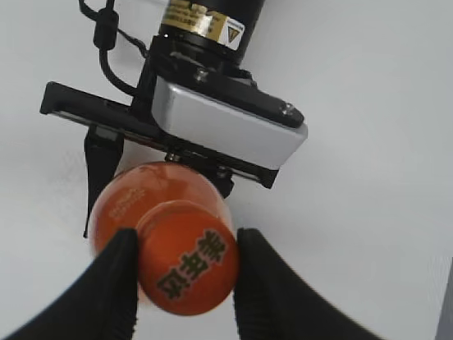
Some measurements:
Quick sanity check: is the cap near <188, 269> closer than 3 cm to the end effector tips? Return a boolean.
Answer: True
